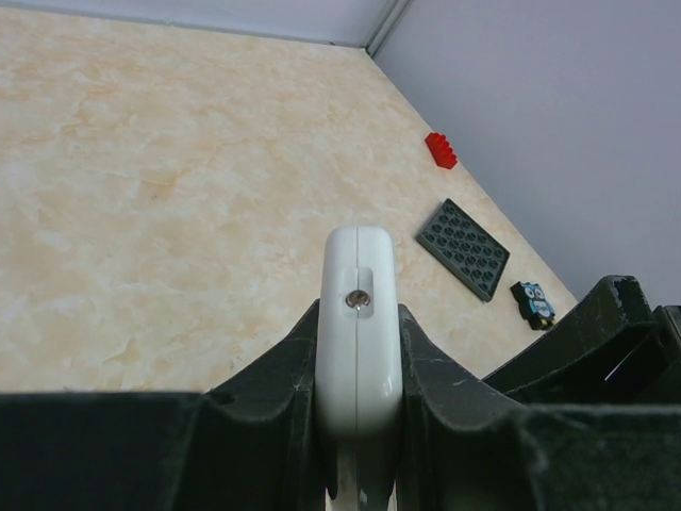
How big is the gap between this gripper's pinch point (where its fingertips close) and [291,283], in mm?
313

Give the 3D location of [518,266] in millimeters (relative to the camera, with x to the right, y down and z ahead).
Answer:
(278, 17, 705)

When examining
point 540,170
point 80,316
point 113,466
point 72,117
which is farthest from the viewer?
point 540,170

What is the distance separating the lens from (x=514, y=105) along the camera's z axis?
0.786 metres

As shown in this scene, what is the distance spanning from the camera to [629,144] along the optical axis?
26.80 inches

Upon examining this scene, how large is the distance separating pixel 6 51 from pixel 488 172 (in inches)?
28.22

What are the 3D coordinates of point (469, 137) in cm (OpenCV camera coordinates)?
(24.4, -22.1, 85.5)

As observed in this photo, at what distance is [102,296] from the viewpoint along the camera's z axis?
0.356m

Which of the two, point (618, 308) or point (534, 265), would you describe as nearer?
point (618, 308)

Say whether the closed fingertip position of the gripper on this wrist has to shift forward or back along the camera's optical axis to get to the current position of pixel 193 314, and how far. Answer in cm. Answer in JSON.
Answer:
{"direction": "forward", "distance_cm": 23.6}

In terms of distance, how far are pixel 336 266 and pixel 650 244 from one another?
766mm

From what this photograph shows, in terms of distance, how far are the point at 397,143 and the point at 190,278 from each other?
447 mm

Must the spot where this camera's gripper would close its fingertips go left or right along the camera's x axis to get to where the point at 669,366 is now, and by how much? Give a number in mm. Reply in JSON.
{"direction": "right", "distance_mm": 96}

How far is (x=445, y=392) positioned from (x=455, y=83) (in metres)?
0.863

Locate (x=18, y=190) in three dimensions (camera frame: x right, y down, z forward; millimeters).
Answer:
(-256, -52, 373)

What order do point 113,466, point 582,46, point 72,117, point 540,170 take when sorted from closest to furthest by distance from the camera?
point 113,466, point 72,117, point 582,46, point 540,170

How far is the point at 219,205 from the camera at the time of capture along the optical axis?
0.469 m

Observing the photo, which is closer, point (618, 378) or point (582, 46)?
point (618, 378)

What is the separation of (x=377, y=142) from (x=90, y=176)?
16.41 inches

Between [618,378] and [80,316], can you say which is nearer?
[618,378]

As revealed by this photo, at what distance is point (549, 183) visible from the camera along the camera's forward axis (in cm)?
77.5

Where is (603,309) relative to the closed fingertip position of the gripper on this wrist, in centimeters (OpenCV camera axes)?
(8.2, -0.1, 0.1)

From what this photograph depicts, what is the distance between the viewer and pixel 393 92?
0.846 m

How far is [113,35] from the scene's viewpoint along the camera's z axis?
54.2 cm

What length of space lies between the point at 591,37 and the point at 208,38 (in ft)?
1.865

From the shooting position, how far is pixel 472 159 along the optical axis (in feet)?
2.822

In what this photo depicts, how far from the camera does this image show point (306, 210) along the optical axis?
53.3 cm
